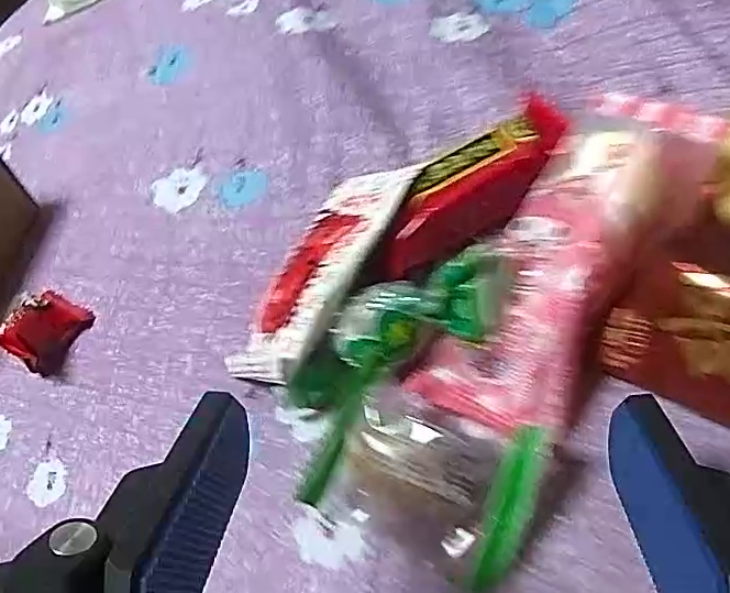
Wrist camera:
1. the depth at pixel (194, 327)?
Roughly 21.0 centimeters.
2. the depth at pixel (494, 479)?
Roughly 14.7 centimeters.
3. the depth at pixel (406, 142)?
Roughly 21.6 centimeters.
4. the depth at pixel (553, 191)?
Roughly 15.4 centimeters.
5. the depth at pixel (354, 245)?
Roughly 17.7 centimeters.
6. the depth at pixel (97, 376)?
Roughly 21.6 centimeters.
